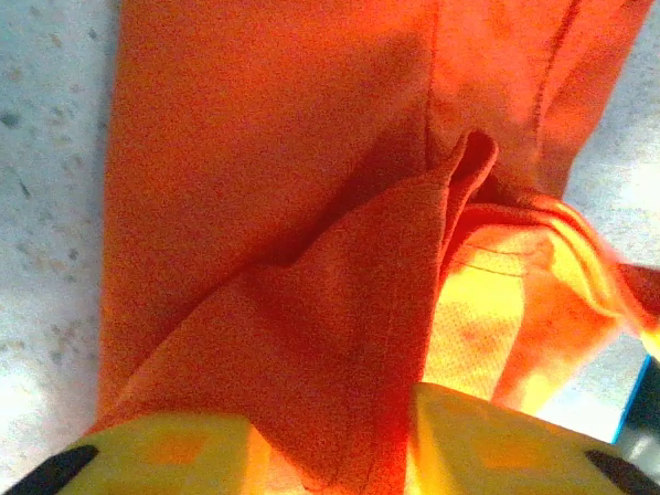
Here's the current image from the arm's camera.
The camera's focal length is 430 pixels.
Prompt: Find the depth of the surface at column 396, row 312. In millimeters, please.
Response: 104 mm.

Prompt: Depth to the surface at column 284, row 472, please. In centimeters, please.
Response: 8.9 cm.

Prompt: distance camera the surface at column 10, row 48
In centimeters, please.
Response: 8.3 cm.

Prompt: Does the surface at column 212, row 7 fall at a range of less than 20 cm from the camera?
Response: Yes.

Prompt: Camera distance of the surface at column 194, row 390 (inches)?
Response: 3.4 in.

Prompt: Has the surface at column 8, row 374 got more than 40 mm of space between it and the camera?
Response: Yes.

